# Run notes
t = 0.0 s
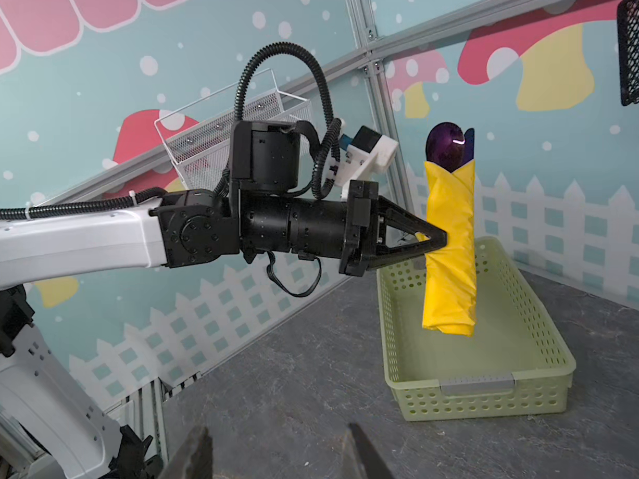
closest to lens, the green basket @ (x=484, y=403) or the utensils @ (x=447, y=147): utensils
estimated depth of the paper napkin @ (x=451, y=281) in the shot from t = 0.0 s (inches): 13.8
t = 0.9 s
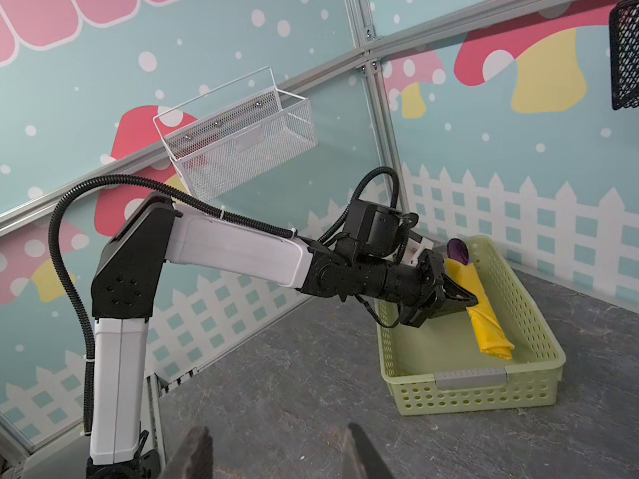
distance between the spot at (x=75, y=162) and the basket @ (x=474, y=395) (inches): 28.5
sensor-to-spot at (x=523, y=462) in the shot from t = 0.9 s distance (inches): 17.1
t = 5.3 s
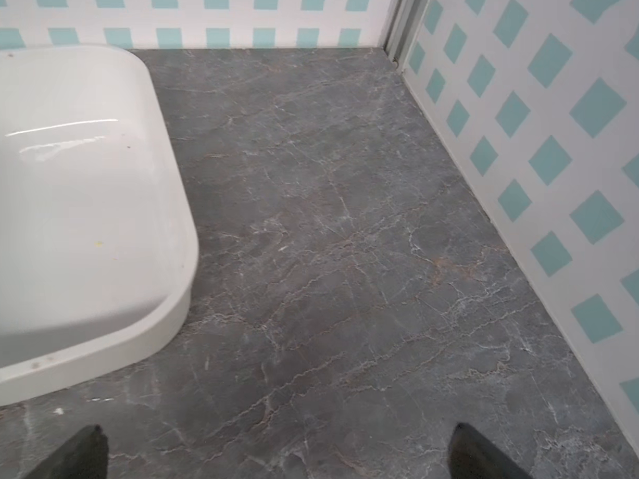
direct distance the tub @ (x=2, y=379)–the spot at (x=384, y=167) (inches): 12.5
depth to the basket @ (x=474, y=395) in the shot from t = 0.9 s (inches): 18.5
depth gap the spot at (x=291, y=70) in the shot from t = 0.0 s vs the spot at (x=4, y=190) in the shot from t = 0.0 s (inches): 8.0
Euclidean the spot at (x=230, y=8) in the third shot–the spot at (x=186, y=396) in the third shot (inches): 16.4
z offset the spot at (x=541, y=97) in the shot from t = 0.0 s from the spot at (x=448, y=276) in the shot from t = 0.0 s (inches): 9.1
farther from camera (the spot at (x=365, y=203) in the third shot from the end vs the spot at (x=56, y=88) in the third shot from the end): spot at (x=56, y=88) in the third shot from the end
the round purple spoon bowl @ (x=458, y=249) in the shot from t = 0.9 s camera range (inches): 25.3
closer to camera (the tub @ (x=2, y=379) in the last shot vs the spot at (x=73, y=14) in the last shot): tub @ (x=2, y=379) in the last shot
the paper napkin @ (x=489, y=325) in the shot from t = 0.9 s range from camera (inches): 20.8
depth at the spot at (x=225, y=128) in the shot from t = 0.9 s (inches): 27.2
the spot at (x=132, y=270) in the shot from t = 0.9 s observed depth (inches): 12.9
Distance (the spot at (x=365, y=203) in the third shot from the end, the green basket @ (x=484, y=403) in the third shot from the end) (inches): 12.2
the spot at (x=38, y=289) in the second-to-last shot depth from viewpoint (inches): 23.6
